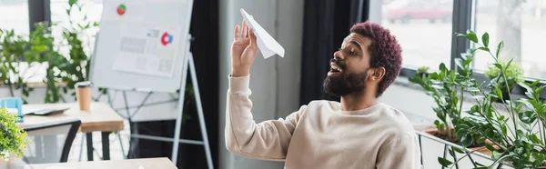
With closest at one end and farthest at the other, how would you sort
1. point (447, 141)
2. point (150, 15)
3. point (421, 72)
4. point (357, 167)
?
point (357, 167), point (447, 141), point (421, 72), point (150, 15)

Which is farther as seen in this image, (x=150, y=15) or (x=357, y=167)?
(x=150, y=15)

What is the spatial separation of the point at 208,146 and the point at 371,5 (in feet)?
4.43

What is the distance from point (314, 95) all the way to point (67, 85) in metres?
1.46

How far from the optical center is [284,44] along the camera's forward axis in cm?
394

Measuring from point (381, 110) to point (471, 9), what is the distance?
4.12 feet

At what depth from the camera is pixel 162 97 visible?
4.25 m

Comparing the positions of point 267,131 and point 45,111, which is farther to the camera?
point 45,111

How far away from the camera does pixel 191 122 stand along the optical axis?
4.35m

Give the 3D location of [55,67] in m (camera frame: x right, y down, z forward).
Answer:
(-1.27, -0.10, 4.00)

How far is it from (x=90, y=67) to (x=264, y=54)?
7.41 ft

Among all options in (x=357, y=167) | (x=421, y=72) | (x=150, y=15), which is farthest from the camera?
(x=150, y=15)

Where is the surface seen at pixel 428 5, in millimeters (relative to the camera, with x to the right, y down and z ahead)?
(722, -366, 3207)

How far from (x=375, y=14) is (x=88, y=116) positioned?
60.2 inches

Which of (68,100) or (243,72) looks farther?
(68,100)

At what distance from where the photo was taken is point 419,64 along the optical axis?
3336 mm

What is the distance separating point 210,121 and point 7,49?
50.3 inches

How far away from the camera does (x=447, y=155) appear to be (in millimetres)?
2666

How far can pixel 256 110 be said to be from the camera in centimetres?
402

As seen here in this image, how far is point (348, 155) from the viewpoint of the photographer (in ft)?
5.81

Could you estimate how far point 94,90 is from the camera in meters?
4.14

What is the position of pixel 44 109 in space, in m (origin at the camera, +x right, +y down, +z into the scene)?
(-1.06, 0.12, 3.18)

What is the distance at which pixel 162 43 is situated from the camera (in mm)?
3750
